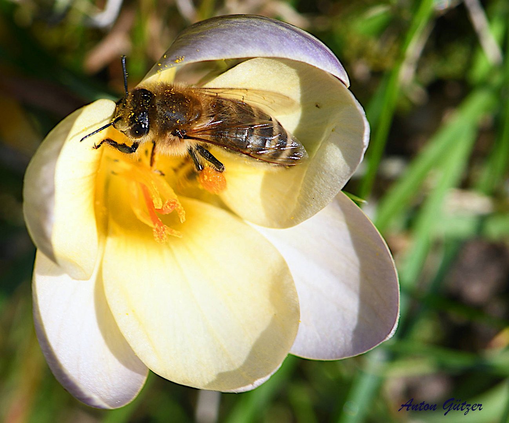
The vector from the crocus flower seen at (x=207, y=235) to the curled petal seen at (x=247, y=44) has a length of 0.017m.
The yellow petal seen at (x=201, y=297) appears at a camera distance of 0.058m.
Seen from the camera, of the honey bee and point (x=120, y=59) the further one is point (x=120, y=59).
The camera is separated from the white petal seen at (x=67, y=191) by 0.051m.
The Euclidean distance from the honey bee seen at (x=202, y=124) to the yellow petal seen at (x=201, y=297) measures 0.012m.
The depth of the curled petal seen at (x=247, y=44) is 0.050m.
Seen from the camera, the crocus flower lies at a depth of 0.061m.
The range from the camera to point (x=395, y=10) is 0.070m.
